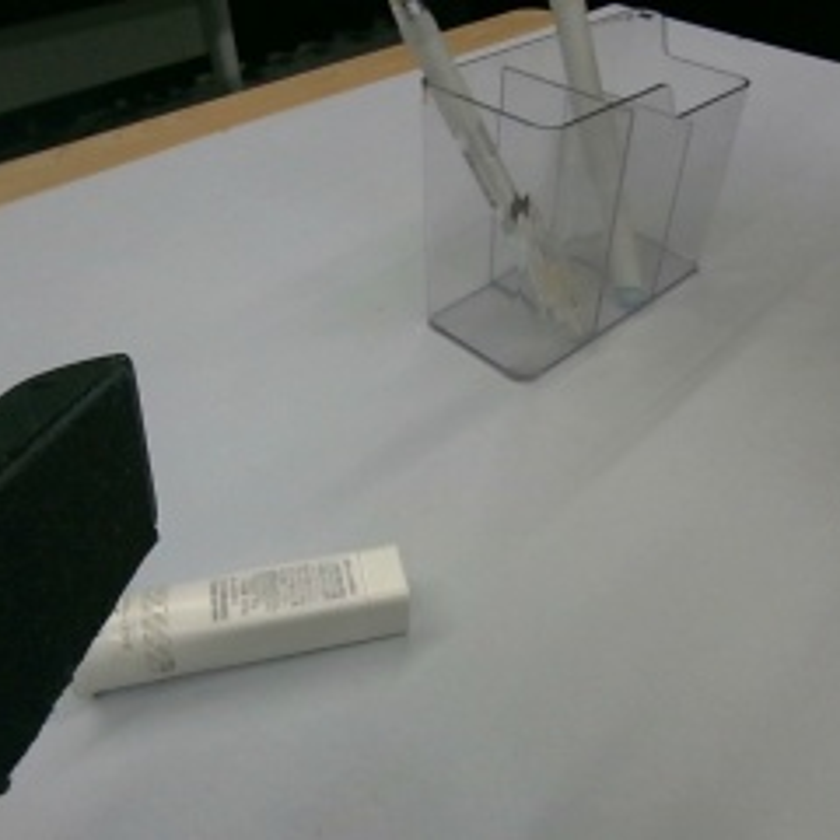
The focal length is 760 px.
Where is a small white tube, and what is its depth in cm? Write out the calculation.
Pixel: (246, 617)
Edge pixels: (230, 576), (247, 662)
Apparent span = √((247 − 230)² + (662 − 576)²) = 88 px
Real span ≈ 2.3 cm
Depth = focal length × real span / apparent span = 760 × 2.3 / 88 = 19.9 cm
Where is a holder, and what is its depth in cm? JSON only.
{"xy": [589, 187], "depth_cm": 25.5}
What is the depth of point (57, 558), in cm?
6.9
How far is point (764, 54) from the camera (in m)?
0.580
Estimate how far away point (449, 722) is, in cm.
19.9
